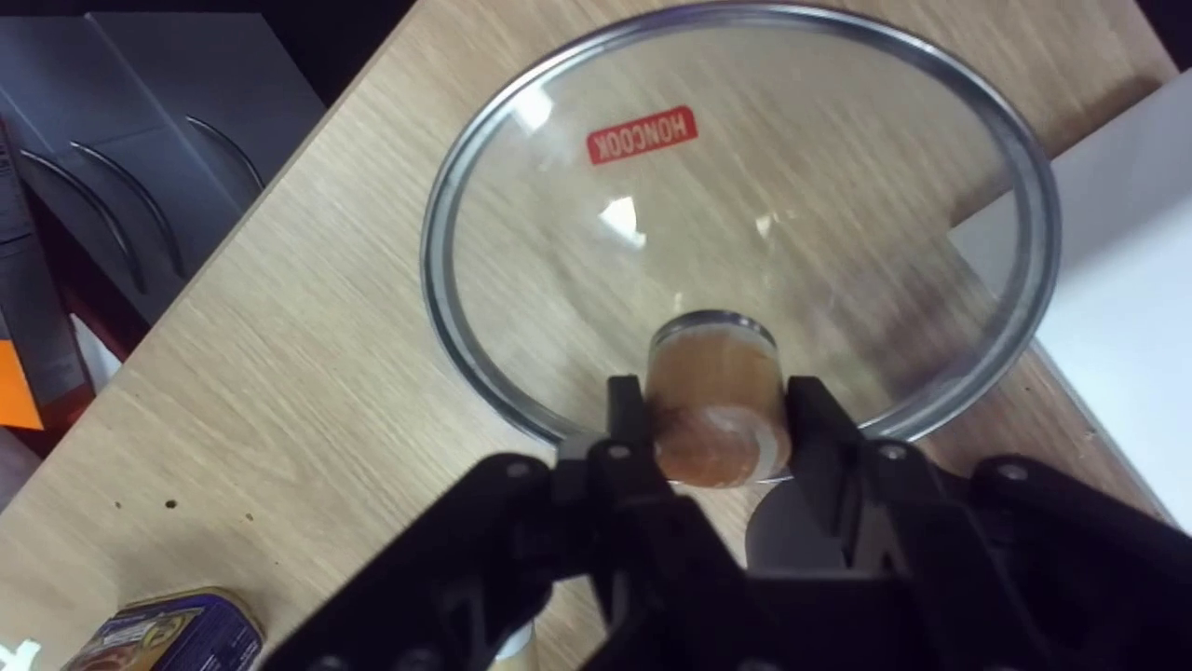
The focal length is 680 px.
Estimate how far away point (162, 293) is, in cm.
64.9
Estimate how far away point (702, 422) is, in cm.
14.9
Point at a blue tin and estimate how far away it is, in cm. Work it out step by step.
Position in the image: (187, 633)
Opposite edges: (99, 629), (260, 629)
Apparent size = 260 - 99 = 161 px
Physical size ~ 9.0 cm
Distance from the camera = focal length * physical size / apparent size = 680 * 9.0 / 161 = 38.0 cm
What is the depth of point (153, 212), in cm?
66.1
